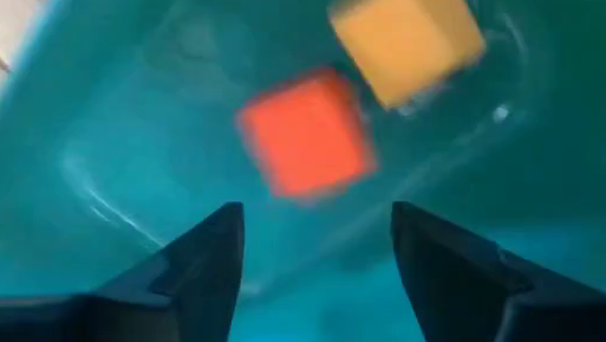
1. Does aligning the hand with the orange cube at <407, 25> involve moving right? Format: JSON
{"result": true}
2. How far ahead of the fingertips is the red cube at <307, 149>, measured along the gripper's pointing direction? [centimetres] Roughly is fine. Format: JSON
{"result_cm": 1}
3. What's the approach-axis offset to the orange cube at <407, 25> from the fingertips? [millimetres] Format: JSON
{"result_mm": 7}
